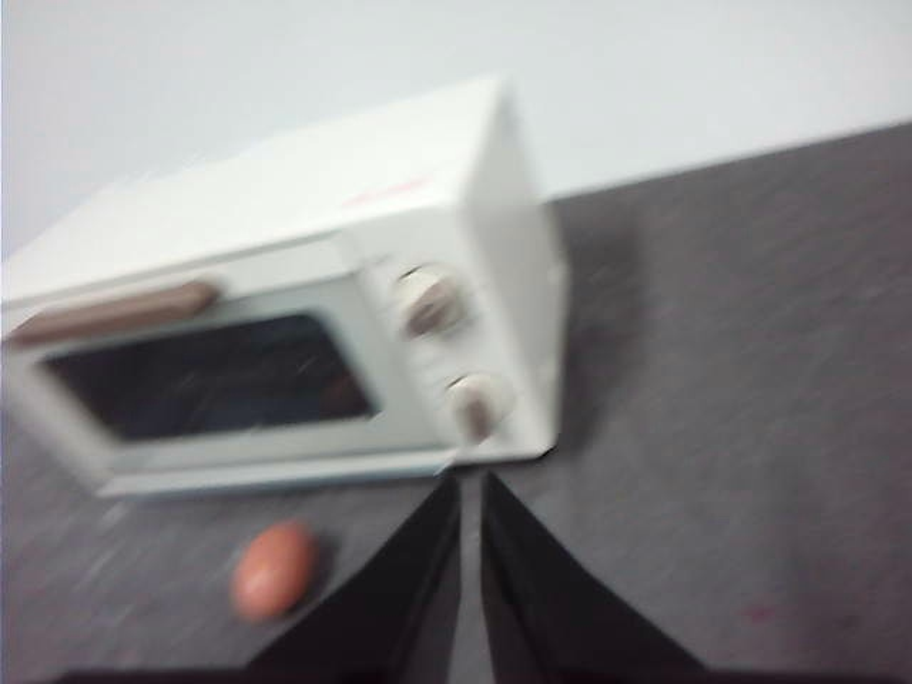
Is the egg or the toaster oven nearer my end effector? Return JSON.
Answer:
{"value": "toaster oven"}
